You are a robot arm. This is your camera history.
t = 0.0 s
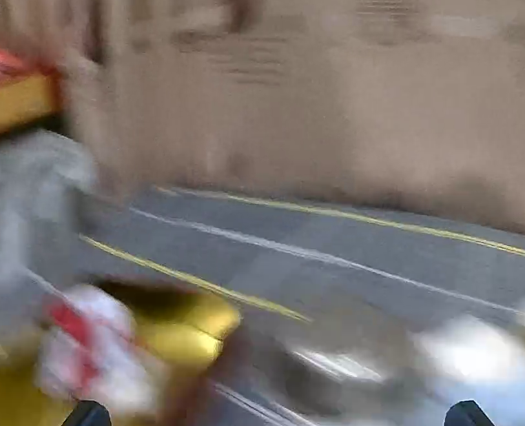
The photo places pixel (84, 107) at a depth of seventy centimetres.
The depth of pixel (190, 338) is thirty-two centimetres.
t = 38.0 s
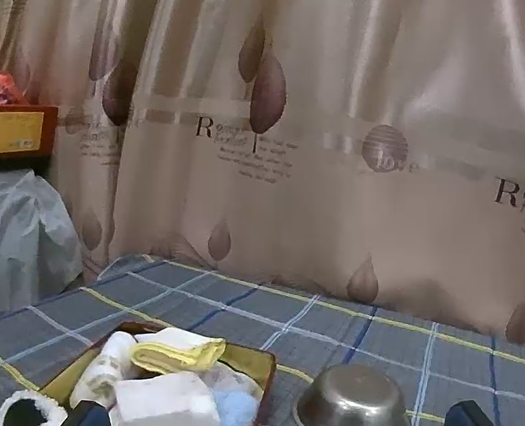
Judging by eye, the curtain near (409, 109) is fifty-nine centimetres from the camera.
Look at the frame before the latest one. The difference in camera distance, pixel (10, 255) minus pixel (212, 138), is eleven centimetres.
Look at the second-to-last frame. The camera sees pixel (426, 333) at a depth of thirty-two centimetres.
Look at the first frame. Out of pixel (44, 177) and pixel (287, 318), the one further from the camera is pixel (44, 177).
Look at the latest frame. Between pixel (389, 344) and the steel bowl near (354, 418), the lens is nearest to the steel bowl near (354, 418).
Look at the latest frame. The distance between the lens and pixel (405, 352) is fifty-two centimetres.
